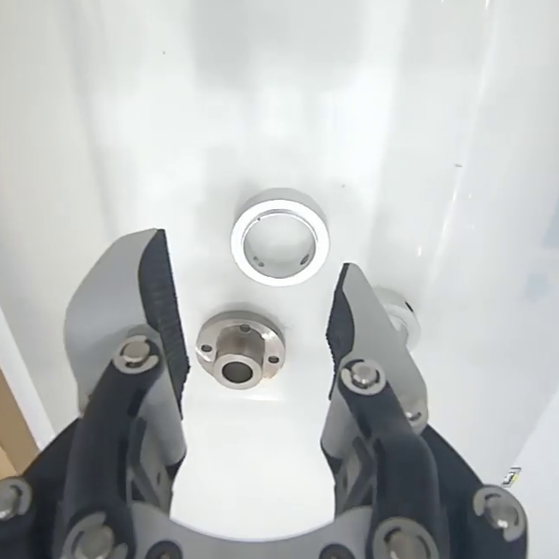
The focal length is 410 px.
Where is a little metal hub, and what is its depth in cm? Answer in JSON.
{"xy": [237, 353], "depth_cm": 23.5}
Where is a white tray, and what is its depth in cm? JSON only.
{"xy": [315, 32], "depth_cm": 16.6}
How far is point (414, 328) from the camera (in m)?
0.229
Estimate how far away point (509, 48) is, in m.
0.162
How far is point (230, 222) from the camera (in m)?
0.216
